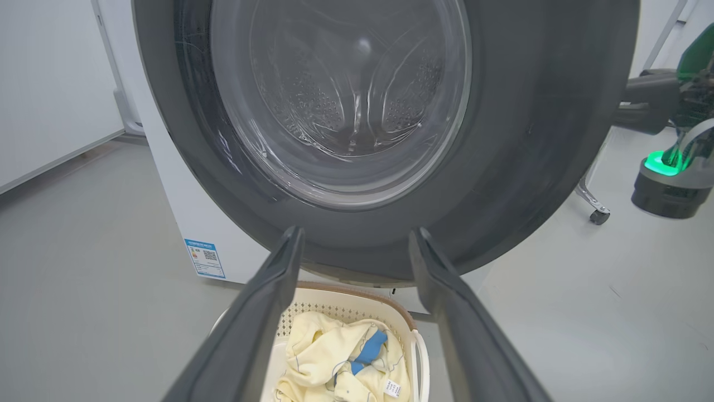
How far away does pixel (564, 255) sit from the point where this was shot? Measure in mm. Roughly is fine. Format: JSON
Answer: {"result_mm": 806}
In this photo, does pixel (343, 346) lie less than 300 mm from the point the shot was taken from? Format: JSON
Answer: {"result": false}
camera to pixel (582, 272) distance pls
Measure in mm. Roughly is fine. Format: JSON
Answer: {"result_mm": 753}
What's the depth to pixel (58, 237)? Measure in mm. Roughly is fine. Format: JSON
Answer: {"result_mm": 692}
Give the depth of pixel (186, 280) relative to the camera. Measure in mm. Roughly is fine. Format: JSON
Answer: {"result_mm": 622}
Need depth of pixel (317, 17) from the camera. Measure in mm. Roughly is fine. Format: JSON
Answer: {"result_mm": 333}
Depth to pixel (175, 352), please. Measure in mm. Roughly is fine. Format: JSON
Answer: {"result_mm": 490}
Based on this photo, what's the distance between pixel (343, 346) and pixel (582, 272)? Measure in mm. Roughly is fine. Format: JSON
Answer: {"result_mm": 749}
